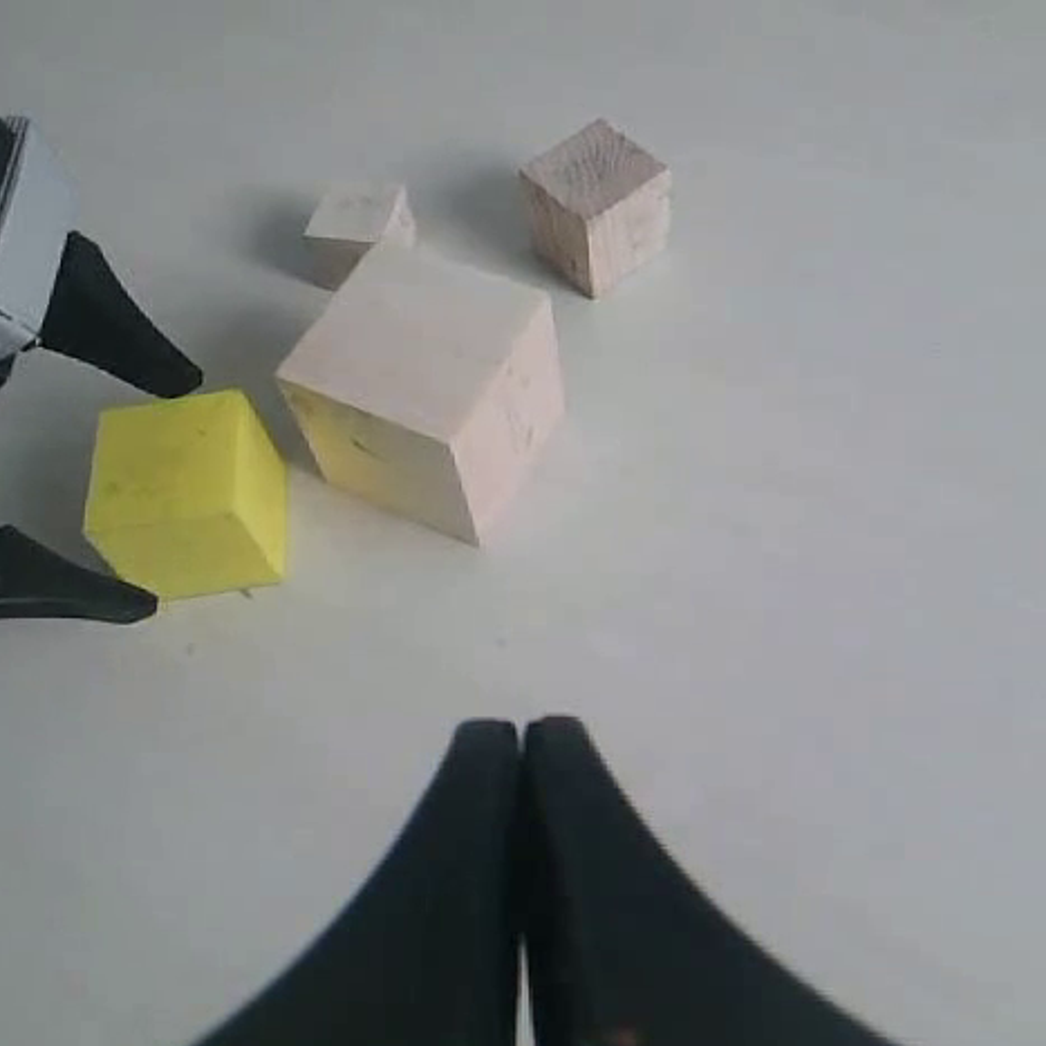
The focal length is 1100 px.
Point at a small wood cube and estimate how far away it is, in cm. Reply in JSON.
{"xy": [596, 191], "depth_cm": 49.6}
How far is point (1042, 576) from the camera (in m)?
0.421
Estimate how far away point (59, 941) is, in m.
0.400
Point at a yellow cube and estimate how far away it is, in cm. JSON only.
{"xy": [184, 516], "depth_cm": 41.7}
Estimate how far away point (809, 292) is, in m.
0.512
